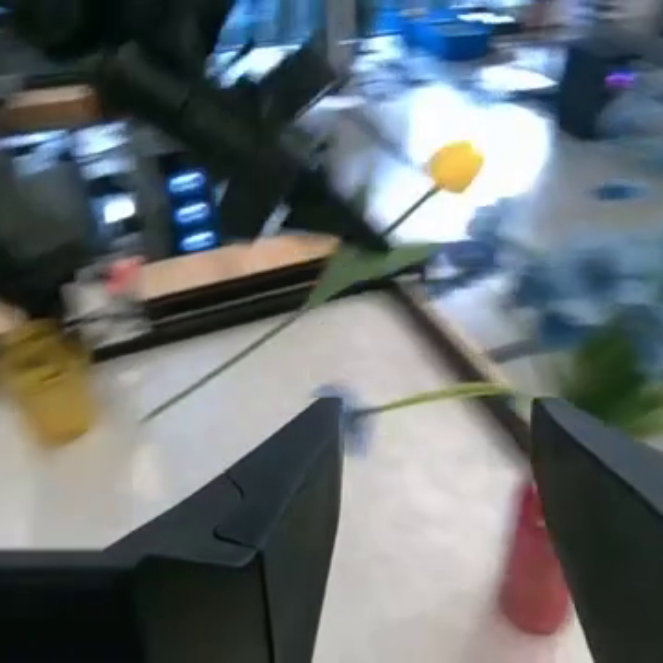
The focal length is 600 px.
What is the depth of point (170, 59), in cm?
33.1
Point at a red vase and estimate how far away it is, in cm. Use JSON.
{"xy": [535, 595], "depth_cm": 36.7}
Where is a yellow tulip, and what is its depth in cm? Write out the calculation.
Position in the image: (457, 162)
Edges: (436, 184), (474, 146)
Span in the image = sqrt((474 - 436)**2 + (184 - 146)**2) = 54 px
Real span ~ 3.4 cm
Depth = focal length * real span / span in the image = 600 * 3.4 / 54 = 37.8 cm
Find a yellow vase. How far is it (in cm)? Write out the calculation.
Position in the image: (39, 361)
Edges: (9, 334), (89, 426)
Span in the image = sqrt((89 - 9)**2 + (426 - 334)**2) = 122 px
Real span ~ 11.2 cm
Depth = focal length * real span / span in the image = 600 * 11.2 / 122 = 55.1 cm
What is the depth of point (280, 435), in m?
0.087
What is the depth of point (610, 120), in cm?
323.4
